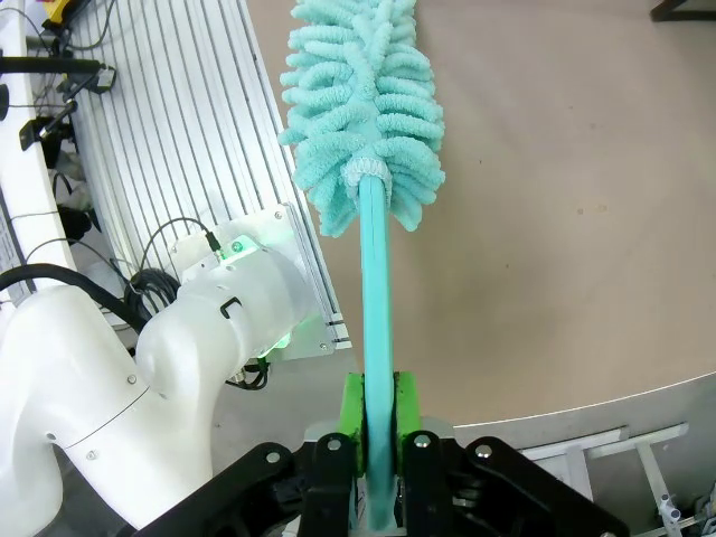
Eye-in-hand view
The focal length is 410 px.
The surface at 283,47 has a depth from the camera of 0.363m.
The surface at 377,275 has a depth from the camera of 0.137m.
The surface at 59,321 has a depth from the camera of 0.270m.
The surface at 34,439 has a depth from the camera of 0.242m.
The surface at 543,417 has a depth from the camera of 1.336m.
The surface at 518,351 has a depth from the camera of 0.404m.
